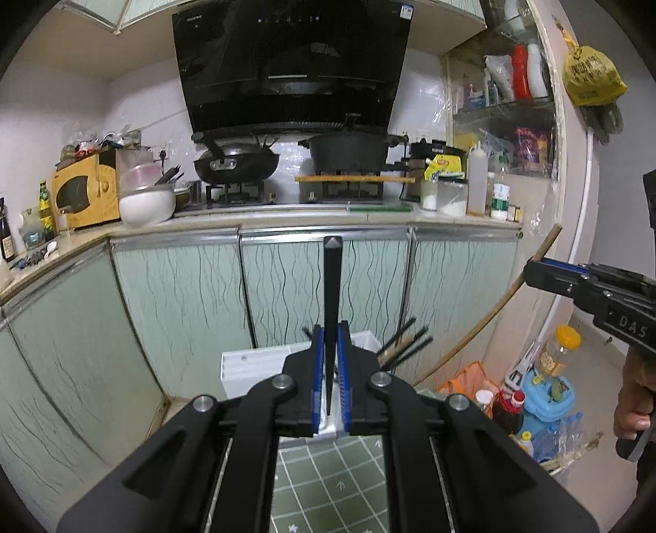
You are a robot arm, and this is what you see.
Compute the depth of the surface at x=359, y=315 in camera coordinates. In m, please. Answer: 0.725 m.
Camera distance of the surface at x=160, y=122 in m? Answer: 0.906 m.
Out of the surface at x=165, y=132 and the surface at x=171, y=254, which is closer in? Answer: The surface at x=171, y=254.
